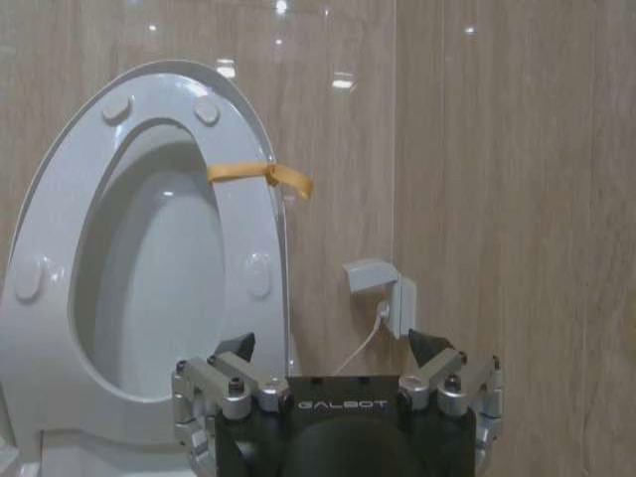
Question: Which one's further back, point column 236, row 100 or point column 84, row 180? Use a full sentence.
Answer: Of point column 236, row 100 and point column 84, row 180, the more remote from the camera is point column 236, row 100.

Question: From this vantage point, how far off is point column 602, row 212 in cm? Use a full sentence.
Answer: From where the picture was taken, point column 602, row 212 is about 31.2cm away.

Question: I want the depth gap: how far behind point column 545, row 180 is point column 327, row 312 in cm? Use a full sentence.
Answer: From the camera, point column 327, row 312 is more distant than point column 545, row 180 by 39.5cm.

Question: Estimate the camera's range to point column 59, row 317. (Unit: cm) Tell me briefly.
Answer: Point column 59, row 317 sits 39.8cm from the camera.

